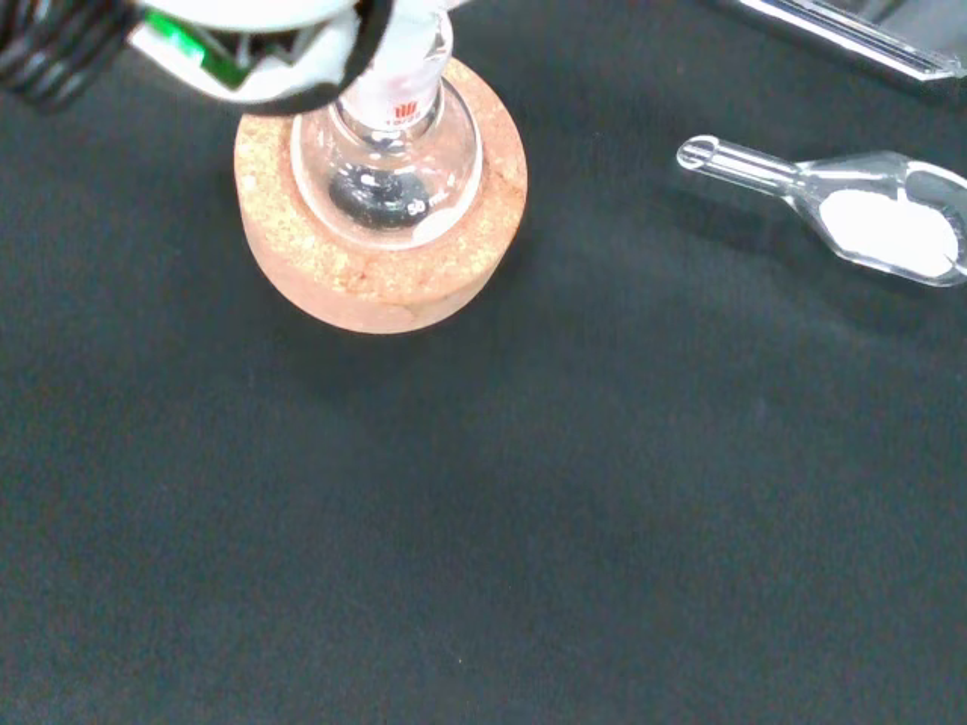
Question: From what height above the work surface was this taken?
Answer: 25.6cm

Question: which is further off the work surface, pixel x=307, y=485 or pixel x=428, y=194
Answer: Pixel x=428, y=194

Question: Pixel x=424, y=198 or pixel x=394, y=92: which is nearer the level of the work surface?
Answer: Pixel x=424, y=198

